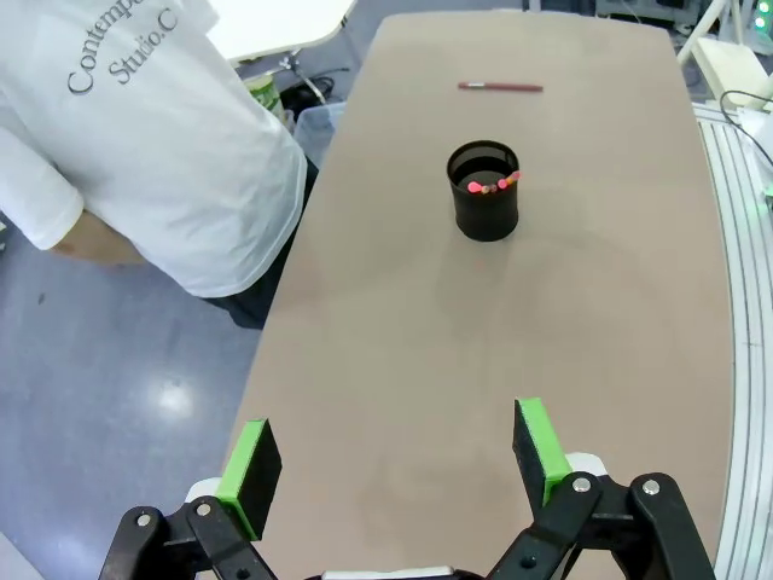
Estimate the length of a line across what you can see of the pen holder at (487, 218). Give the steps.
Actual span: about 12.5 cm
Edges: (483, 140), (483, 241)
Apparent span = 241 - 140 = 101 px
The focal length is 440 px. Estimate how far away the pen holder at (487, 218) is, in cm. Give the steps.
Distance = focal length * actual span / apparent span = 440 * 12.5 / 101 = 54.5 cm
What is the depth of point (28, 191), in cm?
40.0
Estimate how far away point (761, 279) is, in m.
0.549
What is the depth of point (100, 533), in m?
1.489
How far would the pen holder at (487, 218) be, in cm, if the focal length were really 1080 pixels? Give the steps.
Distance = focal length * actual span / apparent span = 1080 * 12.5 / 101 = 133.7 cm
